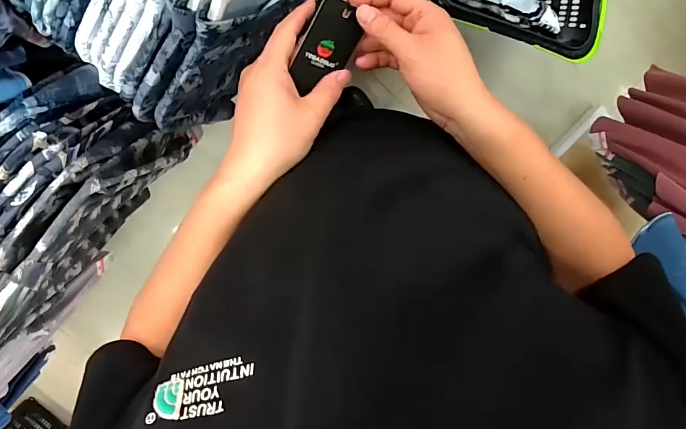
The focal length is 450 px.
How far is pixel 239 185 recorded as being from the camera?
355 mm

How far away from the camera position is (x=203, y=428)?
0.202 meters

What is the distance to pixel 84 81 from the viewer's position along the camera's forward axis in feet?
1.950

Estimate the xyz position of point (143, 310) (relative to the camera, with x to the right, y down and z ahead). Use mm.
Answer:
(-185, 88, 377)

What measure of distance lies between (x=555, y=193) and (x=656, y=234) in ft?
1.891

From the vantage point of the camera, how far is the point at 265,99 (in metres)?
0.345

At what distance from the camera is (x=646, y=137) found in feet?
3.506

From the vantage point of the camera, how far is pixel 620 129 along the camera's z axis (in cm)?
106.9

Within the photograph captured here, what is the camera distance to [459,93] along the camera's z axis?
0.351 metres

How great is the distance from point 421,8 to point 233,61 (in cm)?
23.2

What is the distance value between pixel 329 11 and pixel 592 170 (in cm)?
137.7

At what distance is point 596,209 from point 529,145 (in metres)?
0.094

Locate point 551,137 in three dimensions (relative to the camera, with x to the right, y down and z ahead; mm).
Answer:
(803, -306, 1547)

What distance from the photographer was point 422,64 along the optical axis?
0.347m

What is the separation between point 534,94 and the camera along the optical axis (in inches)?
56.76

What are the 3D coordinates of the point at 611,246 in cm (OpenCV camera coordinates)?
(26.1, 2.2, 36.8)

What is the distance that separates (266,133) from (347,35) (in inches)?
4.65
